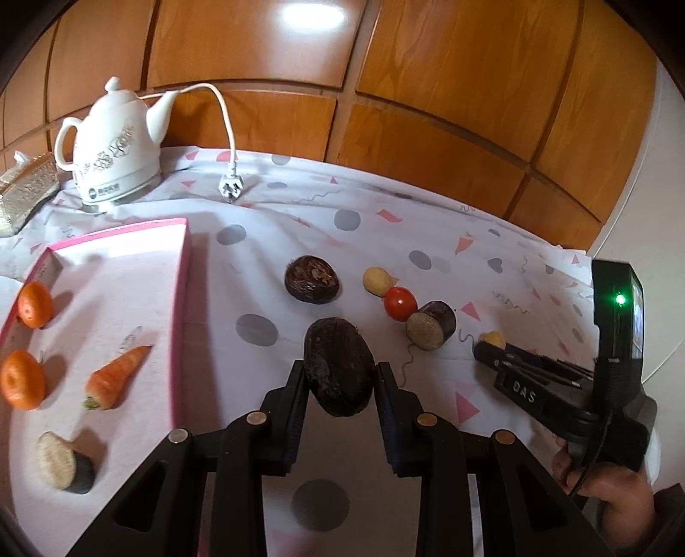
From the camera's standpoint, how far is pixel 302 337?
7.24 inches

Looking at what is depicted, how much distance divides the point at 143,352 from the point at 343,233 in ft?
0.783

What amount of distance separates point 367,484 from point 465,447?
0.086m

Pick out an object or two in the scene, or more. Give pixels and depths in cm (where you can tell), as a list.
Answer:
- dark round fruit [313, 279]: 20.2 cm
- dark cut cylinder [430, 331]: 19.3 cm
- red tomato [400, 303]: 21.5 cm
- carrot [116, 377]
- dark oval fruit [338, 364]: 9.9 cm
- pink-rimmed tray [182, 274]

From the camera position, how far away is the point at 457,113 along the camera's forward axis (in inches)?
13.07

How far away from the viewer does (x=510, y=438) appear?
0.061 m

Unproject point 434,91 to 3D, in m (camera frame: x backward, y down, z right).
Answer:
(-0.308, -0.338, 0.154)

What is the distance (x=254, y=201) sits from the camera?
1.010 ft

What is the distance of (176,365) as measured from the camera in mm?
124

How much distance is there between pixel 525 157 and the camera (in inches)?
14.55

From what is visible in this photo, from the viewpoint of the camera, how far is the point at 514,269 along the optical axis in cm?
35.2

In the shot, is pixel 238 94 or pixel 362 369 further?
pixel 238 94

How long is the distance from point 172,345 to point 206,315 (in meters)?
0.055

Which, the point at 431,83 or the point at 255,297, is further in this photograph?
the point at 431,83

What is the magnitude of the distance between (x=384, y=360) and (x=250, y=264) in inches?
5.45

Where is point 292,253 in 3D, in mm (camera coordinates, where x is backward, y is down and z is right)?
(-244, -43, -45)

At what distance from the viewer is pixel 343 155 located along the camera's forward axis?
40.0cm

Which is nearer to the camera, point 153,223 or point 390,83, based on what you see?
point 153,223
